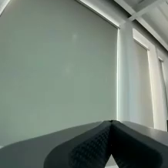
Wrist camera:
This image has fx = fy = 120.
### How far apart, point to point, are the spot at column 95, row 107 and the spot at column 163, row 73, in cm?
247.1 centimeters

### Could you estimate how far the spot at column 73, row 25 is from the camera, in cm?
130.5 centimeters

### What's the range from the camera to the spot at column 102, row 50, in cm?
149.7 centimeters

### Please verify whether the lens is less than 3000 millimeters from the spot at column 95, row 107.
yes

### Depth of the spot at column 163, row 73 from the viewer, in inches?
104.1 inches

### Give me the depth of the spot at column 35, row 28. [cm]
105.9 centimeters

